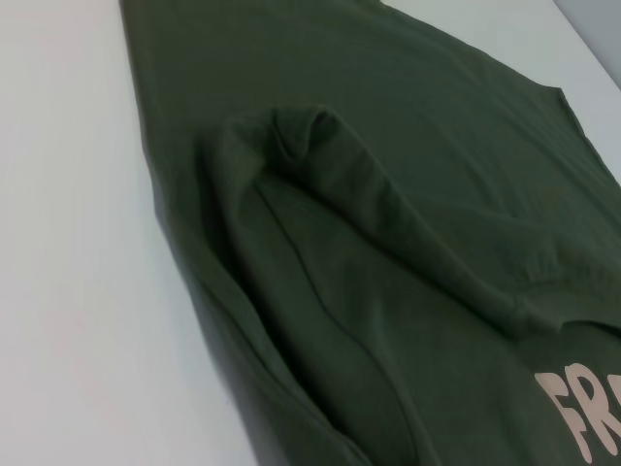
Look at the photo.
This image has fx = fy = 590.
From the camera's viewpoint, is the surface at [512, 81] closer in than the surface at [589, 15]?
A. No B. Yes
B
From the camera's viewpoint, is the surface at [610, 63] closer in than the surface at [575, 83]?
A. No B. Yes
A
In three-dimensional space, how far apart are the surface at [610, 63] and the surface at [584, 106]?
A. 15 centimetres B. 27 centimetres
B
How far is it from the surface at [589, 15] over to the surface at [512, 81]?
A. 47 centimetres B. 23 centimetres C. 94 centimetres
A
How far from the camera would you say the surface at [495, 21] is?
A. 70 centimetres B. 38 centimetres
A
